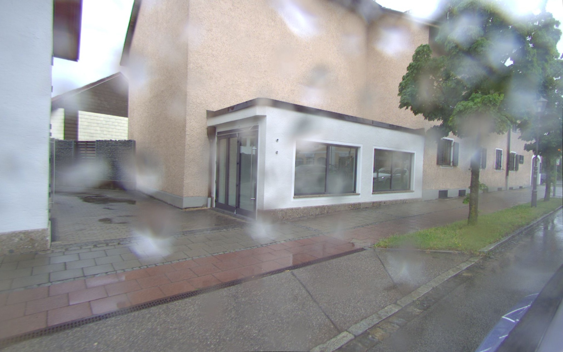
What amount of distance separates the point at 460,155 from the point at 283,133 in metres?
11.7

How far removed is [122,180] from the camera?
1496 centimetres

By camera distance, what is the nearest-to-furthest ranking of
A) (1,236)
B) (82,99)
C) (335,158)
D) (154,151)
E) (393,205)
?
(1,236), (393,205), (154,151), (335,158), (82,99)

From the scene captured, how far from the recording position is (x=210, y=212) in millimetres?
8951

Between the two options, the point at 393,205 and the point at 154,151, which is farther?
the point at 154,151

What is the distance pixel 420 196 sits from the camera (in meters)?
12.4

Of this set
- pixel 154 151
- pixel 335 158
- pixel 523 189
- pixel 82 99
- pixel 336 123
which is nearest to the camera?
pixel 336 123

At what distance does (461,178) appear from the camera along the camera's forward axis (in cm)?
1502

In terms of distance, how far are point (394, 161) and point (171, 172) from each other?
27.8 feet

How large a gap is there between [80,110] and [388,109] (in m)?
30.7

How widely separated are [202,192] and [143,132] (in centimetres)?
591

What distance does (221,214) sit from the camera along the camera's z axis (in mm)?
8607

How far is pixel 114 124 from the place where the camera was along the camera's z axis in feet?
108

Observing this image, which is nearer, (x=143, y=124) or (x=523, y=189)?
(x=143, y=124)

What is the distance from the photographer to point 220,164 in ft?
33.5

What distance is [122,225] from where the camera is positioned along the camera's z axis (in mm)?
6775

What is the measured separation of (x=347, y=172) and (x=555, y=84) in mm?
9865

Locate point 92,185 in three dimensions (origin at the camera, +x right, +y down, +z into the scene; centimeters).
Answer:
(-998, 67, 1566)

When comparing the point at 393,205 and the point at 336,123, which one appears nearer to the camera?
the point at 336,123

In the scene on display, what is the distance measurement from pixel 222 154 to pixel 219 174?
69 cm

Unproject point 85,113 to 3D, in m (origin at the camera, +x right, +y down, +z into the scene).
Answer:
(-20.24, -5.94, 30.60)

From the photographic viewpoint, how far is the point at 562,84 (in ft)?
41.7

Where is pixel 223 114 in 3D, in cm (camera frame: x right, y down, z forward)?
(-167, -172, 894)
